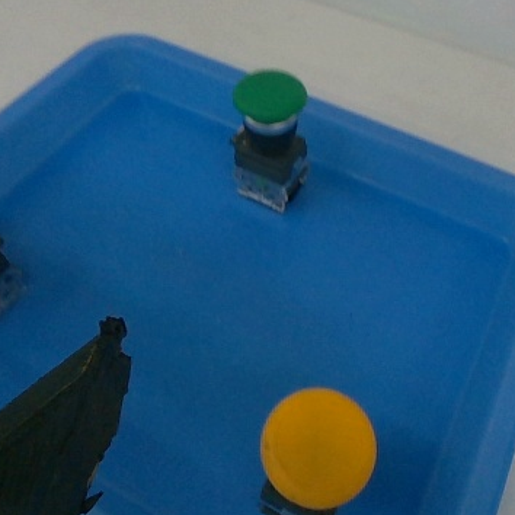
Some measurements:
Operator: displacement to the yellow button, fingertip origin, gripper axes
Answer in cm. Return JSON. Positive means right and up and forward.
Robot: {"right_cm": -0.8, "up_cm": -8.7, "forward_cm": 5.0}
